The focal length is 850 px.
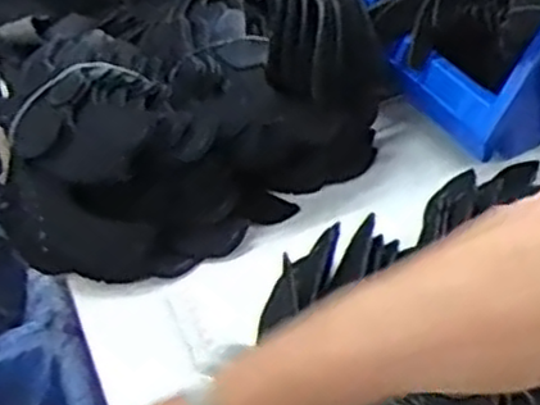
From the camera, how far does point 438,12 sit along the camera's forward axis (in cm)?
62.4

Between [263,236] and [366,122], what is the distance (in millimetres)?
113

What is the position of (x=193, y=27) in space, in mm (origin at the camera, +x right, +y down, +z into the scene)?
(-59, -138, 678)

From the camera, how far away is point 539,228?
268 millimetres

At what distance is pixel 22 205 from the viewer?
0.615m

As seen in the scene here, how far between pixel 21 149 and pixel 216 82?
0.146 meters

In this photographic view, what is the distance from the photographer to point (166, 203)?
592 millimetres

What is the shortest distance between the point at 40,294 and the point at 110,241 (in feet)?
1.052

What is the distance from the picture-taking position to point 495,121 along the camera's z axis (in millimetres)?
579

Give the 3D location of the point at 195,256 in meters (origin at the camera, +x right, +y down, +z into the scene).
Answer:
(-0.051, 0.038, 0.602)

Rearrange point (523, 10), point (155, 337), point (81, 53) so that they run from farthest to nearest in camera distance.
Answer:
point (81, 53), point (155, 337), point (523, 10)

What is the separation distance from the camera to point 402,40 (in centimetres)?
65.8

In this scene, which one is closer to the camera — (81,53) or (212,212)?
(212,212)

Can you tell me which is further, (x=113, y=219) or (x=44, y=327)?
(x=44, y=327)

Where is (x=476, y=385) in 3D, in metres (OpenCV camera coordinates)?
(0.066, 0.058, 0.265)

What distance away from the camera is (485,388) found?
26.4 centimetres

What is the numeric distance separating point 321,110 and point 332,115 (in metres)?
0.010

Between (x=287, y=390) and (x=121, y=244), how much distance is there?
31.6cm

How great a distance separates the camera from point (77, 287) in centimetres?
59.8

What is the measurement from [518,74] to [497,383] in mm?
351

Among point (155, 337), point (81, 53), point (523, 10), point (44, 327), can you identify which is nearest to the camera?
point (523, 10)

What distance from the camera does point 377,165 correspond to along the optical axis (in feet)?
2.141
